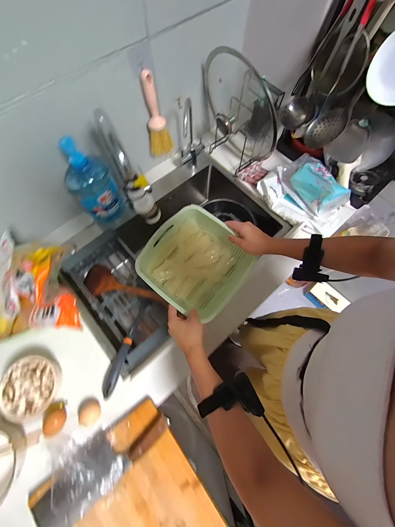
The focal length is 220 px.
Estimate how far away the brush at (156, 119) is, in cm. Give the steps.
Edge pixels: (147, 68), (160, 156)
Actual span across the view ≈ 25.2 cm
Apparent span = √((160 − 147)² + (156 − 68)²) = 89 px
Depth = focal length × actual span / apparent span = 220 × 25.2 / 89 = 62.3 cm
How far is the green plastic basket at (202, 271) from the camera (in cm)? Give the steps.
Edge pixels: (156, 230), (234, 294)
Actual span across the view ≈ 26.6 cm
Apparent span = √((234 − 156)² + (294 − 230)²) = 101 px
Depth = focal length × actual span / apparent span = 220 × 26.6 / 101 = 57.9 cm
